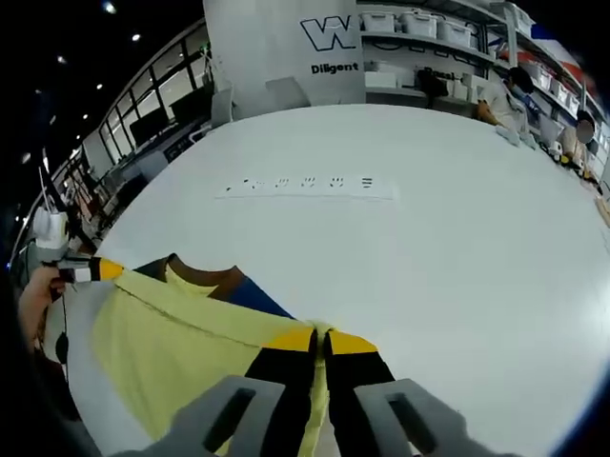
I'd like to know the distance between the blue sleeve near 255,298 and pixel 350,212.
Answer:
They're about 5.5 inches apart.
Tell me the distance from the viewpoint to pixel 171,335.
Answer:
Roughly 5.6 inches from the viewpoint.
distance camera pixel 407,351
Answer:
It's about 4.8 inches away.
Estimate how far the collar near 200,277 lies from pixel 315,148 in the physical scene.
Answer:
It comes to 12.3 inches.
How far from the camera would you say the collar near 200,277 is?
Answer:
7.6 inches.
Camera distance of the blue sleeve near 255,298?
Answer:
Maybe 6.6 inches.
